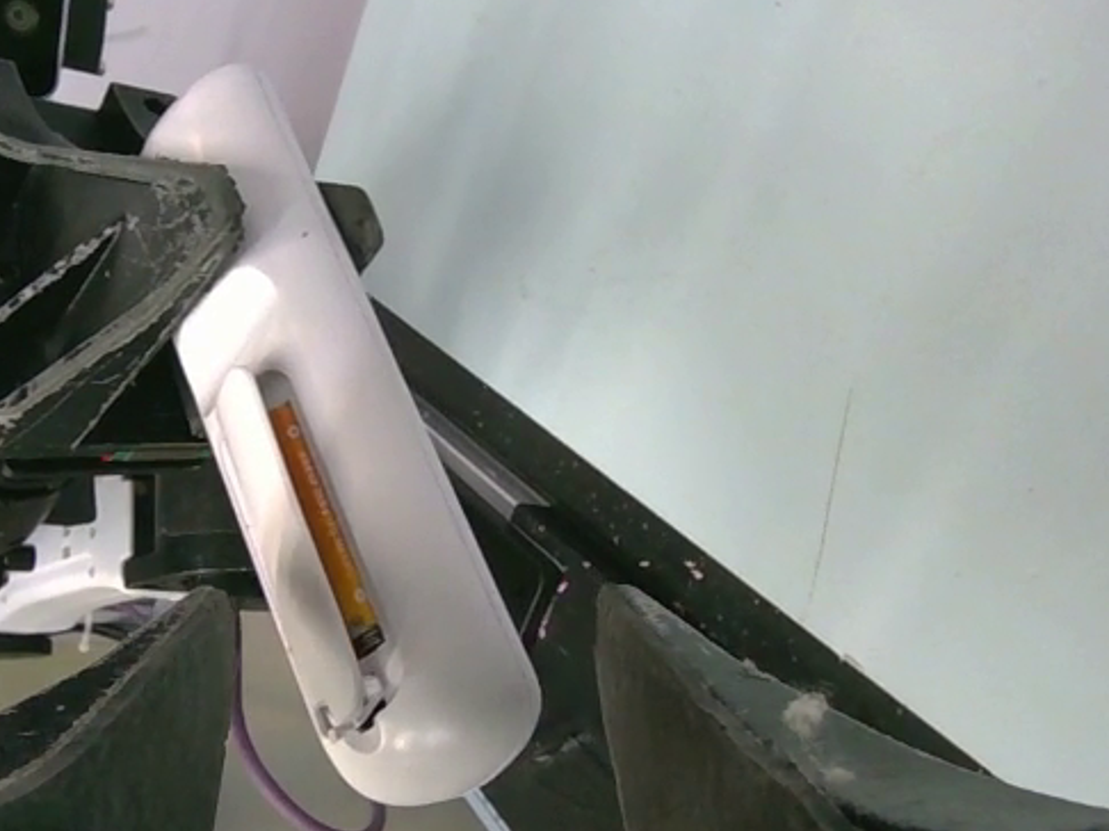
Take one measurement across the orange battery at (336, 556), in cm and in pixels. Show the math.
Real size ≈ 4.6 cm
Edges: (278, 402), (373, 652)
Apparent size = √((373 − 278)² + (652 − 402)²) = 267 px
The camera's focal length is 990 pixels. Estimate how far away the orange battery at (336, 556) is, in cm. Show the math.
Distance = focal length × real size ÷ apparent size = 990 × 4.6 ÷ 267 = 17.1 cm
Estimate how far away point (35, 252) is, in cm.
21.3
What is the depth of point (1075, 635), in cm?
25.0
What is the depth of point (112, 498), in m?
0.431
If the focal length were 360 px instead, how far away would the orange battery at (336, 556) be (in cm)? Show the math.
Distance = focal length × real size ÷ apparent size = 360 × 4.6 ÷ 267 = 6.2 cm
